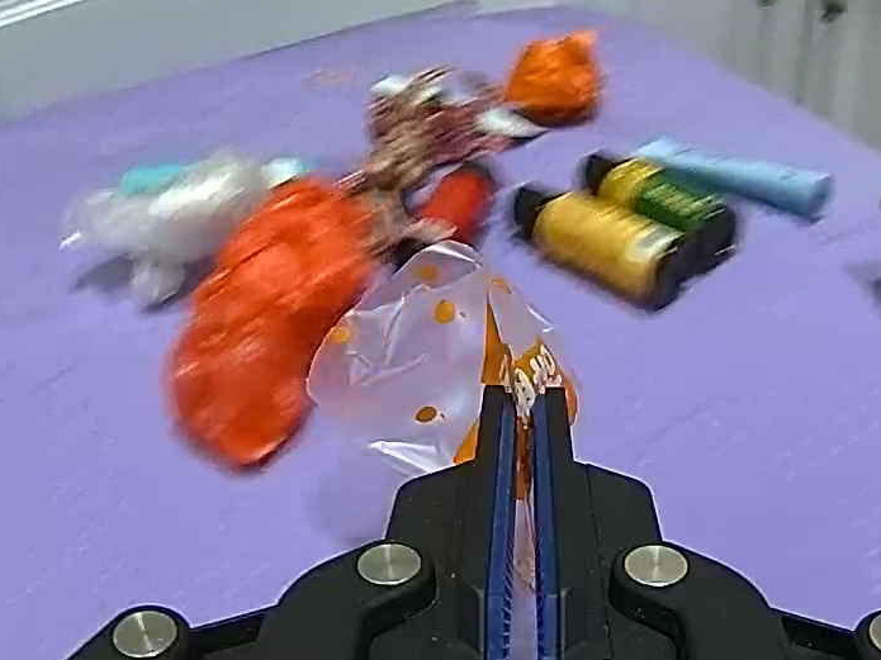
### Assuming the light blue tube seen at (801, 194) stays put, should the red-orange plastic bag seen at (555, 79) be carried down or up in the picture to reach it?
down

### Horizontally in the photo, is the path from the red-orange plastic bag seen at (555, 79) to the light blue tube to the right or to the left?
right

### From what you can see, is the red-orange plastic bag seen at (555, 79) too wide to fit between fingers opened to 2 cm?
yes

